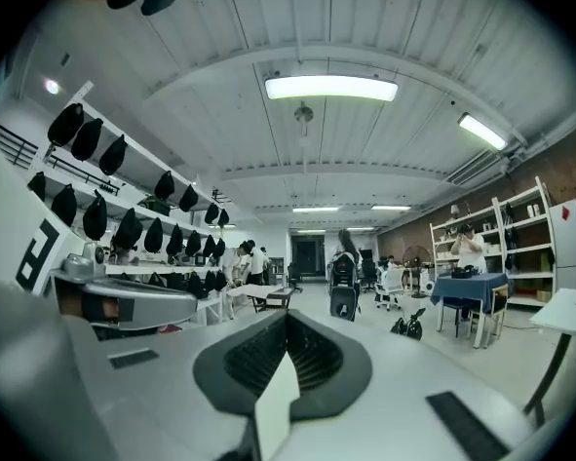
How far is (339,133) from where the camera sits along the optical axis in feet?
6.211

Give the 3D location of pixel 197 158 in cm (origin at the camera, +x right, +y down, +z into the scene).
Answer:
(-161.2, -130.0, 224.3)

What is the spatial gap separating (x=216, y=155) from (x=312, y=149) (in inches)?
65.91

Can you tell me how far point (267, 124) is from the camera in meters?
1.777

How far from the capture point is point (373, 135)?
6.061 feet

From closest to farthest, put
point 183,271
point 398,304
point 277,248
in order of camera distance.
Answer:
1. point 183,271
2. point 398,304
3. point 277,248

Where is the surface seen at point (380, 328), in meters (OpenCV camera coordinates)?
(1.500, 1.580, 1.849)

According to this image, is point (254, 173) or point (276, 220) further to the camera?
point (276, 220)

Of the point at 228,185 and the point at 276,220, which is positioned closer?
the point at 228,185

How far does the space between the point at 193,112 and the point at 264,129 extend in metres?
0.995

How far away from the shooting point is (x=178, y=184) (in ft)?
4.089

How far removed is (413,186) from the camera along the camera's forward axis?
304.3 cm

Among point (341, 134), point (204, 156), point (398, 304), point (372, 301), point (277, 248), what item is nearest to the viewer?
point (341, 134)

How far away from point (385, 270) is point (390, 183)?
6.844 feet

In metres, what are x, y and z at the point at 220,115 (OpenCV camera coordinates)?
(-0.878, -1.518, 1.558)

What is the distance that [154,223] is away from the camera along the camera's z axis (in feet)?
2.915

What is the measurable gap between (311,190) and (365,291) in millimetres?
3697

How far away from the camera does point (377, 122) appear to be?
1.594 meters

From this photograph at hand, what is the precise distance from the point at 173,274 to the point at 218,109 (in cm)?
195.7

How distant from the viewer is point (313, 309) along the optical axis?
10.120 ft

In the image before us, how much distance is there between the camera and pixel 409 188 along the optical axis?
3.155 metres

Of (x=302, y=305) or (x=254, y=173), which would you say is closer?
(x=254, y=173)

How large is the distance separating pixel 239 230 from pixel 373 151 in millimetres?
4304
